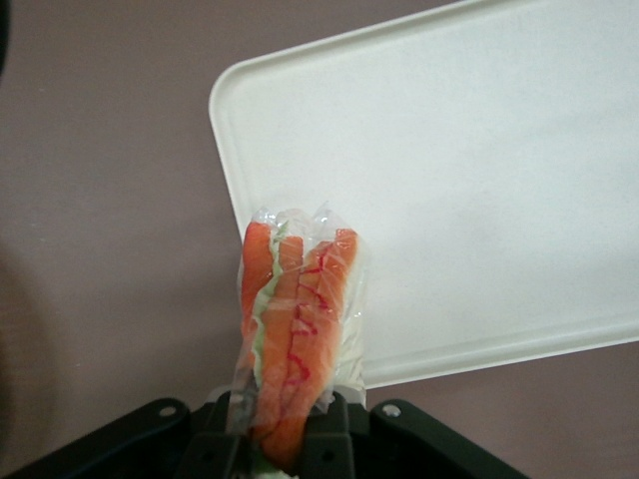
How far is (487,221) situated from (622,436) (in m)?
0.21

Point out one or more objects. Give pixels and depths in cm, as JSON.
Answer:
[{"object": "wrapped sandwich", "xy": [298, 319], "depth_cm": 13.8}, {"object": "tray", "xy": [479, 151], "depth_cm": 28.6}]

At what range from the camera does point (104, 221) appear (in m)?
0.32

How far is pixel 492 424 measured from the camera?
0.32m

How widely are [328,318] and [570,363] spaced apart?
266 mm

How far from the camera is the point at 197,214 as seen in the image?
31.3cm

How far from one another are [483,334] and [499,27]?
0.23 metres

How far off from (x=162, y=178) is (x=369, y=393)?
246 mm

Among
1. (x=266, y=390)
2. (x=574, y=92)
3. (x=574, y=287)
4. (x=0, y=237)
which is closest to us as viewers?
(x=266, y=390)

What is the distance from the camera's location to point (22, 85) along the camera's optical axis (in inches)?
12.13

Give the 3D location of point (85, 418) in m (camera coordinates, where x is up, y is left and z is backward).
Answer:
(-0.158, 0.215, -0.350)

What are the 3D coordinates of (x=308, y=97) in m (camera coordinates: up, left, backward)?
(0.111, 0.011, -0.290)

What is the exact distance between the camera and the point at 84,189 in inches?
12.48

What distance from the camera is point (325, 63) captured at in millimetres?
285

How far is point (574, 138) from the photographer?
0.28 m

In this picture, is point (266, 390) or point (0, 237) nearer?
point (266, 390)

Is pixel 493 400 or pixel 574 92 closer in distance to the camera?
pixel 574 92

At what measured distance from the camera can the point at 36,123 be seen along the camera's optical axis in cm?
31.2
